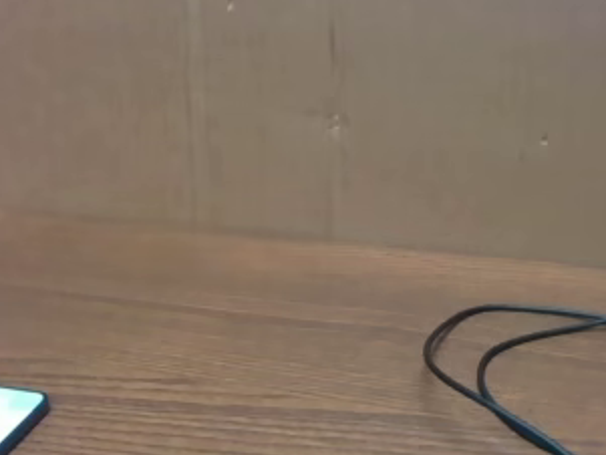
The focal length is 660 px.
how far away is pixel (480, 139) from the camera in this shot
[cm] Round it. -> Roughly 59cm.
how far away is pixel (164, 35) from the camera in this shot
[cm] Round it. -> Maybe 65cm.
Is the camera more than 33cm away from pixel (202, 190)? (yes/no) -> Yes.
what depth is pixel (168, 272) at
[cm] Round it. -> Pixel (168, 272) sits about 60cm away.
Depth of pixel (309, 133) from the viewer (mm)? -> Close to 633mm.
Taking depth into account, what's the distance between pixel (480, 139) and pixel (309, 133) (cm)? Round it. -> That's roughly 16cm.
